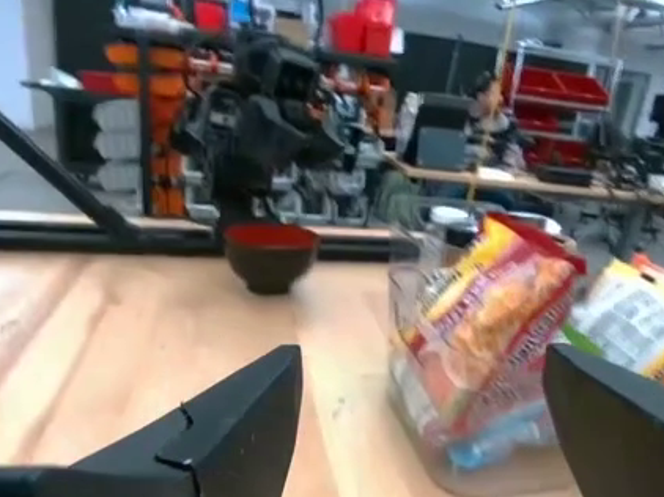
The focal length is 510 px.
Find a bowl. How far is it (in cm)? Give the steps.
Location: (269, 249)
Edge pixels: (228, 259), (313, 259)
Span in the image = 313 - 228 = 85 px
Actual span: about 9.7 cm
Depth = focal length * actual span / span in the image = 510 * 9.7 / 85 = 58.2 cm
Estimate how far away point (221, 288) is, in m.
0.61
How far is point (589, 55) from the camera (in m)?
4.97
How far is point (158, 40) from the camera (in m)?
2.37
